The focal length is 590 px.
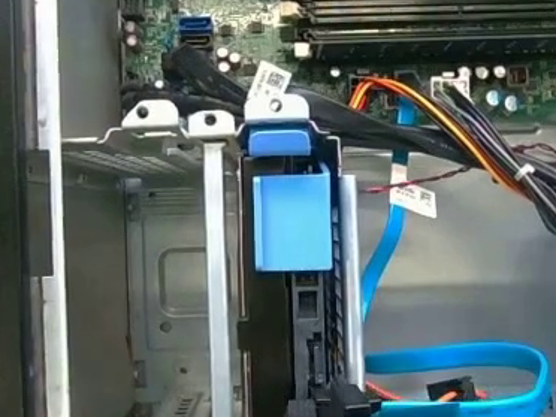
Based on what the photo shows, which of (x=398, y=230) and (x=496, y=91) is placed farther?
(x=496, y=91)

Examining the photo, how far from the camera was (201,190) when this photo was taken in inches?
12.51

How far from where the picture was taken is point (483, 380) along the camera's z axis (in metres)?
0.316

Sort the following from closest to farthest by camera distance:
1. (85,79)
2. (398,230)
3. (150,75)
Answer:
(85,79), (398,230), (150,75)

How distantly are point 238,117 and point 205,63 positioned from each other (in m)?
0.026

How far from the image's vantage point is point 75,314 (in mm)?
223

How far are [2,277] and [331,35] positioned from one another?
20.0 cm

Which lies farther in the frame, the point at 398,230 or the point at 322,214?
the point at 398,230

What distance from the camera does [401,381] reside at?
0.988 ft

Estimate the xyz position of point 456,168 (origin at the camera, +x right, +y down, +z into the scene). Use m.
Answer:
(0.081, -0.018, 0.265)

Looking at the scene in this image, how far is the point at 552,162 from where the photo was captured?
0.308 metres

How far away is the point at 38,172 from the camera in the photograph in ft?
0.493

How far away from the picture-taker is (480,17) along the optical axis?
0.970 ft

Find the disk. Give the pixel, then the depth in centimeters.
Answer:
[292, 215], 16.2 centimeters

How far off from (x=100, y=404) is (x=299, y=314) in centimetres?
12.2

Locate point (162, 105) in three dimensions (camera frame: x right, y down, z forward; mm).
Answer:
(-31, -28, 161)

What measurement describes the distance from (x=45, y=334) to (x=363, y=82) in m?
0.180

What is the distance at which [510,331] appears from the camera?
31.9cm
